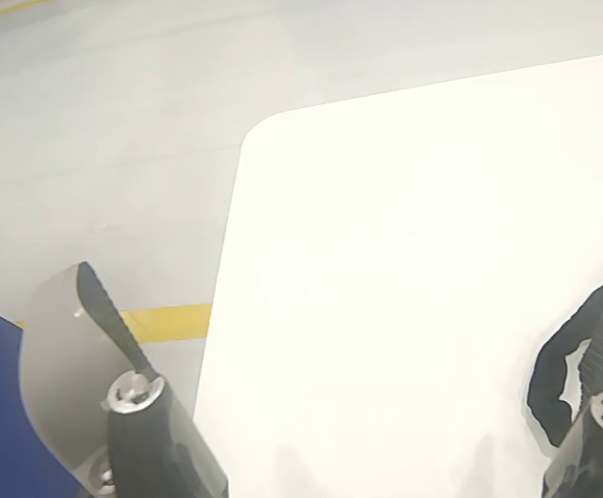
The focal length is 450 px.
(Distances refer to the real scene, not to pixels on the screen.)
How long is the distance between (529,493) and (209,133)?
1.639 metres

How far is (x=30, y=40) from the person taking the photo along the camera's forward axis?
2784 millimetres

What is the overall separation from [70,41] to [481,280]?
287.6cm

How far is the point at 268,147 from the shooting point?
20.05 inches

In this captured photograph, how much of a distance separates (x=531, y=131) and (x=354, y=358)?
27.9 cm

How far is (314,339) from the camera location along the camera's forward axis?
34.8cm

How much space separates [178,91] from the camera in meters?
1.956

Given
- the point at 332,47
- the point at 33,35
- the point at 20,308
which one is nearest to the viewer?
the point at 20,308

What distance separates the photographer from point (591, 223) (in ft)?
1.081

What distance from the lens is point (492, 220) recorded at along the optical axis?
1.185ft

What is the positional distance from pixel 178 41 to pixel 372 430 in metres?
2.327

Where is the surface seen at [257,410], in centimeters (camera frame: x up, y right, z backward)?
(-11.7, -3.2, -32.7)

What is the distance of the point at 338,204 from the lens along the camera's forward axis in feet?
1.399

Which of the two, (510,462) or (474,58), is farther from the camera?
(474,58)

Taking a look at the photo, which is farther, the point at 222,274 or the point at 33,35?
the point at 33,35

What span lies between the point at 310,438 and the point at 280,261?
6.34 inches

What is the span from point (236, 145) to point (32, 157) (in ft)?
2.976

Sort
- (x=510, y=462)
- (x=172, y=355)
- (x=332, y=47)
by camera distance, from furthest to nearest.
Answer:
(x=332, y=47)
(x=172, y=355)
(x=510, y=462)

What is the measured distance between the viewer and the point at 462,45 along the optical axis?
5.383 feet

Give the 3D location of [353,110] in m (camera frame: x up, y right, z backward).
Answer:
(0.154, 0.058, -0.501)

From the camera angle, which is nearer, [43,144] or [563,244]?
[563,244]

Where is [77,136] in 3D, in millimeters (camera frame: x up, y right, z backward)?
(448, -887, -1949)

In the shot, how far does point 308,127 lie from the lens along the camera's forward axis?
0.507 metres
